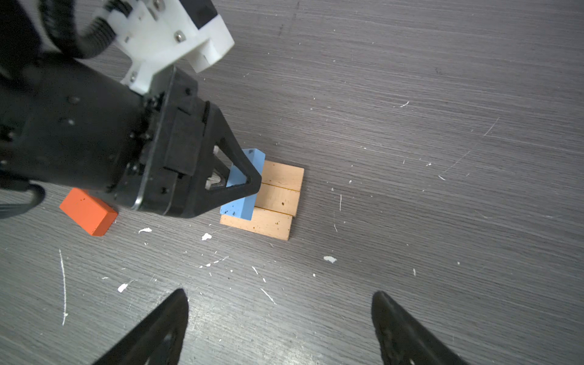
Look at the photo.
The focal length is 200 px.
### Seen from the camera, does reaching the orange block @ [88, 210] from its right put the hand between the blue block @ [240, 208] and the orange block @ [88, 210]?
yes

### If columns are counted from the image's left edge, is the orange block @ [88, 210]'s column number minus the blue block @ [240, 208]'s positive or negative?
negative

